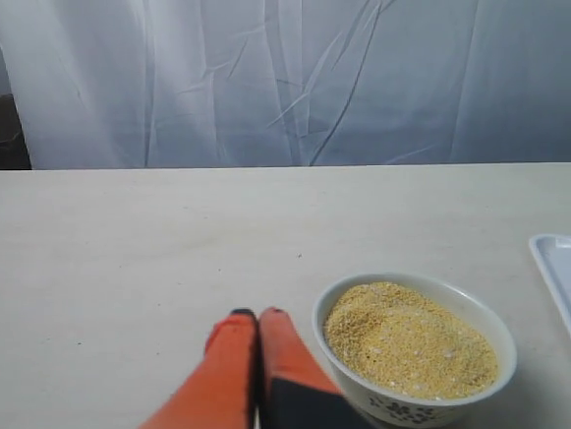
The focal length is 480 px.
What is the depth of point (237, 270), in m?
0.472
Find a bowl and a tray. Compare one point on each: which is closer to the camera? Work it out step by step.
Bowl: pixel (397, 408), depth: about 27.9 cm
Tray: pixel (549, 248), depth: about 49.6 cm
Comparison: 27.9 < 49.6
Closer to the camera: bowl
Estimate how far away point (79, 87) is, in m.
0.759
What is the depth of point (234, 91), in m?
0.767
